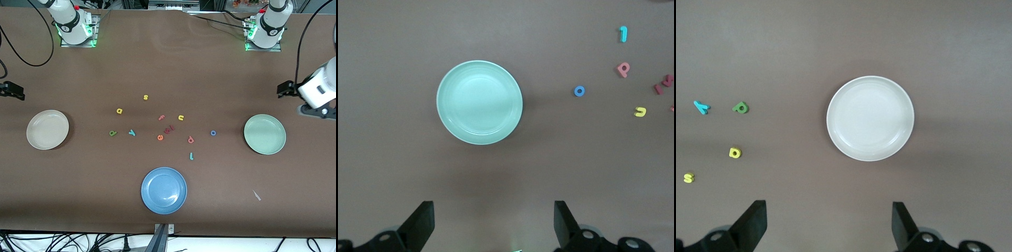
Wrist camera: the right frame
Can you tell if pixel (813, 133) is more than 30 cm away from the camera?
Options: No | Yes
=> Yes
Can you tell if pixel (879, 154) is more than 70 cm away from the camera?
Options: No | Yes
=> No
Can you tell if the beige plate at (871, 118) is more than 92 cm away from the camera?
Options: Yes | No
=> No
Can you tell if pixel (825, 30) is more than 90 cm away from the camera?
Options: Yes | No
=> No
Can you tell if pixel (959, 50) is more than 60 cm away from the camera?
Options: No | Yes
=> No
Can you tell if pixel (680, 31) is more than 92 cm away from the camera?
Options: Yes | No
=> No
